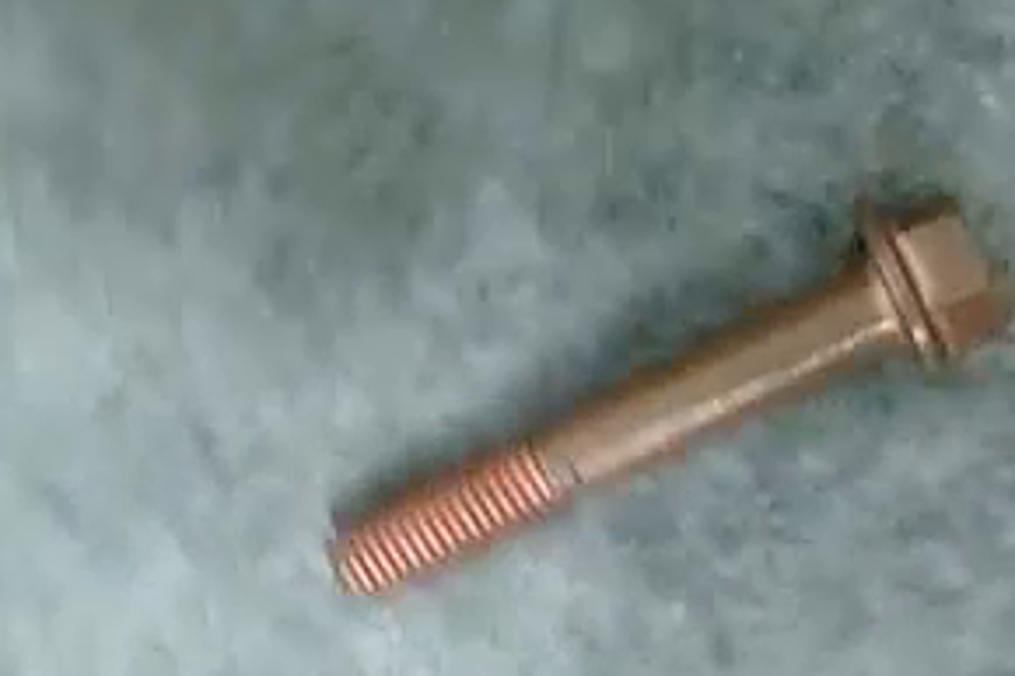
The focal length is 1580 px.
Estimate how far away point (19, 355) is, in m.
0.175
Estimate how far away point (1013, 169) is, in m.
0.163
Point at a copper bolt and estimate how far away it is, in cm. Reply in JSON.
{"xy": [918, 292], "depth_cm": 15.1}
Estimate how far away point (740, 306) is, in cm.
16.9
